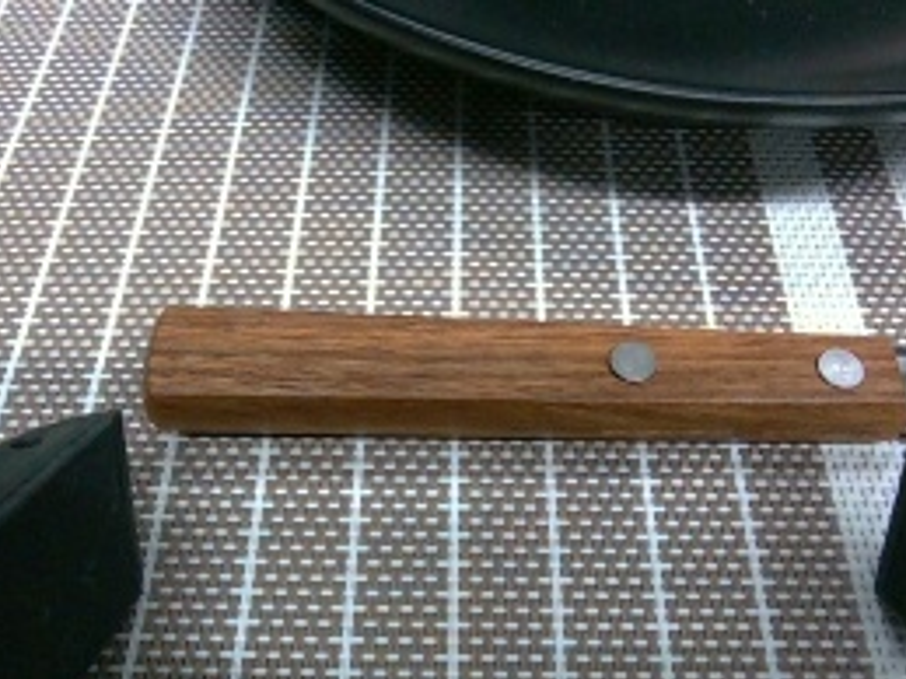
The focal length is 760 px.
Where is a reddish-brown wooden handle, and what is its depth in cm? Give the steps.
Position in the image: (260, 372)
Opposite edges: (149, 369), (901, 381)
Apparent size = √((901 - 149)² + (381 - 369)²) = 752 px
Physical size ≈ 9.5 cm
Distance = focal length · physical size / apparent size = 760 · 9.5 / 752 = 9.6 cm
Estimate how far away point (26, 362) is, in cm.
10.8
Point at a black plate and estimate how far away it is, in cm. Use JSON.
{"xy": [708, 61], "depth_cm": 11.6}
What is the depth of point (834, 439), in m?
0.10
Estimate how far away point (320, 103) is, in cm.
13.3
